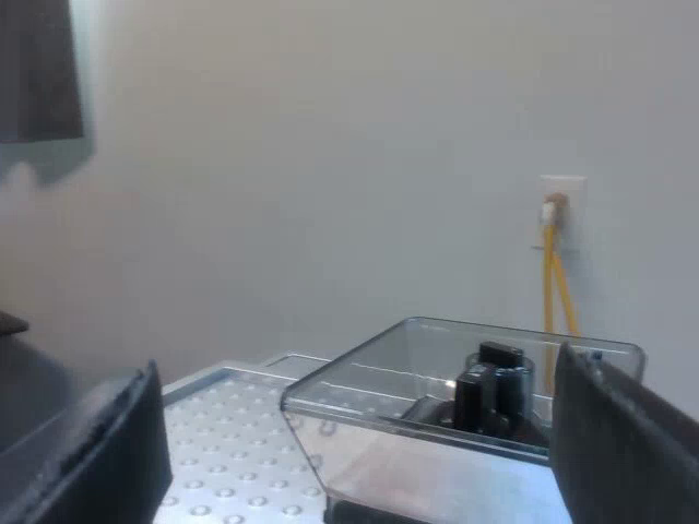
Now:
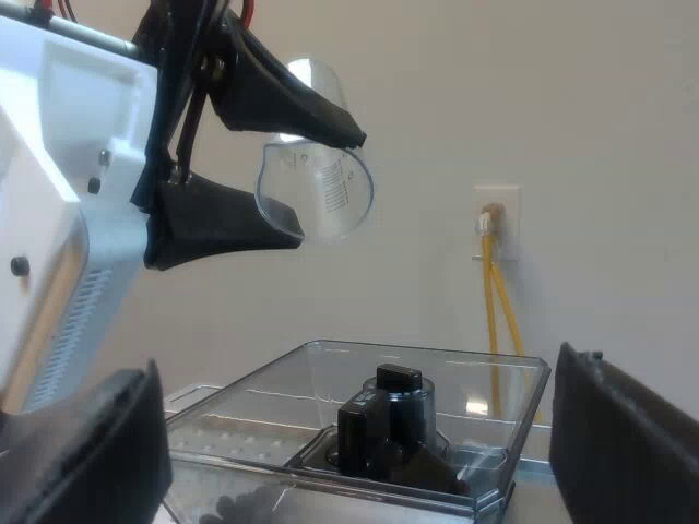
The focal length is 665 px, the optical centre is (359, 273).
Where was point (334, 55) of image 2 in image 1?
[403, 41]
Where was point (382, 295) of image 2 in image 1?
[440, 280]
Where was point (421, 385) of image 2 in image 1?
[522, 363]
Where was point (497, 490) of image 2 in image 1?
hidden
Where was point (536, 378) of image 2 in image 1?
[633, 363]
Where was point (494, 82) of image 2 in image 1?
[564, 71]
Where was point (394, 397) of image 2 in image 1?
[499, 372]
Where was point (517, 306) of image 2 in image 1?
[576, 296]
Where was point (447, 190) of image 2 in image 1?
[510, 178]
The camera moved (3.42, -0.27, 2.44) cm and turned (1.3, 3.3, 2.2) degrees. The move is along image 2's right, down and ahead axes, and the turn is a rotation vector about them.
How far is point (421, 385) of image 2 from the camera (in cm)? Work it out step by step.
In image 1: (522, 363)
Lens distortion: small
Corrected for the turn = (522, 363) rotated by (-1.3, -3.3, -2.2) degrees = (486, 372)
Parallax in x = 486 − 421 = 65 px
Pixels from centre = 486 − 359 = 127 px
Depth = (focal length × move right − pixels from centre × move ahead) / parallax = (665 × 3.42 − 127 × 2.44) / 65 = (2274.3 − 309.88) / 65 = 1964.42 / 65 = 30.2 cm
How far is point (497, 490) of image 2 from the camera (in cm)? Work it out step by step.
In image 1: hidden, so can't triangulate
Depth ≈ 20.2 cm
